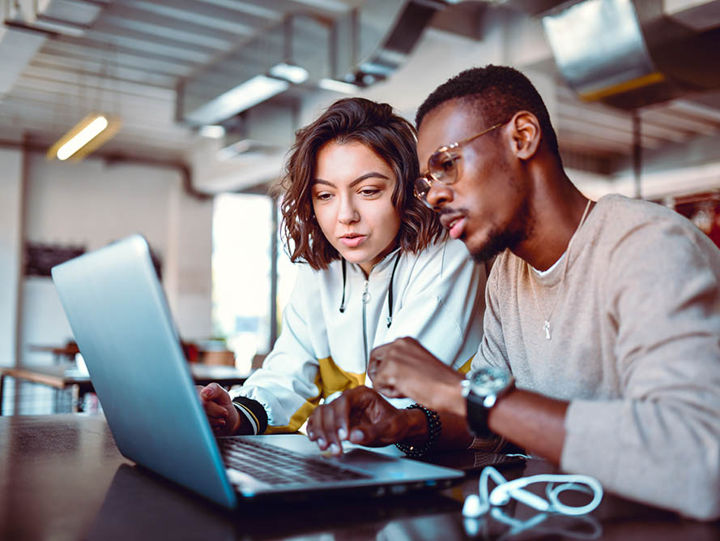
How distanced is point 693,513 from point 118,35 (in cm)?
548

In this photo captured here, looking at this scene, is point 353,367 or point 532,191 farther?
point 353,367

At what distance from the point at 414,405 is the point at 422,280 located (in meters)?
0.32

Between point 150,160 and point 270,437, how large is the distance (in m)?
8.63

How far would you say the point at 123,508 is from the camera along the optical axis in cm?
74

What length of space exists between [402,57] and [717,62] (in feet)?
6.25

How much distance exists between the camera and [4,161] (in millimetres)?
8052

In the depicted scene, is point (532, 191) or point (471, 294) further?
point (471, 294)

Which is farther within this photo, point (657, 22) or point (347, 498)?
point (657, 22)

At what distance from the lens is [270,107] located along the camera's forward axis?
6617 millimetres

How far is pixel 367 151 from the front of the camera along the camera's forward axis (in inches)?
59.8

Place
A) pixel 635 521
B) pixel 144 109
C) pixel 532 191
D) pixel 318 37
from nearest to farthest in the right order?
1. pixel 635 521
2. pixel 532 191
3. pixel 318 37
4. pixel 144 109

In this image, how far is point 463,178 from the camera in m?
1.09

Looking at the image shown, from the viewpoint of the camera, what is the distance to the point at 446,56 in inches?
194

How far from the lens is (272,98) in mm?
6574

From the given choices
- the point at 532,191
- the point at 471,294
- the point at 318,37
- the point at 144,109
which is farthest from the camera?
the point at 144,109

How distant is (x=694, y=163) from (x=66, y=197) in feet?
25.0

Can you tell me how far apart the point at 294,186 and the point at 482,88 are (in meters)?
0.60

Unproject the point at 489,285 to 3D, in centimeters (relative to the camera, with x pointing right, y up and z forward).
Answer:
(25, -3, 134)

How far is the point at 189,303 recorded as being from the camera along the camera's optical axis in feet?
30.6

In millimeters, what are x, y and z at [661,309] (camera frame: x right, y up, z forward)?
(366, -47, 839)

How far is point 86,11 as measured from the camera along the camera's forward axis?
386 centimetres

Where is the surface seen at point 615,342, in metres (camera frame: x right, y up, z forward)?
(0.37, -0.11, 1.01)
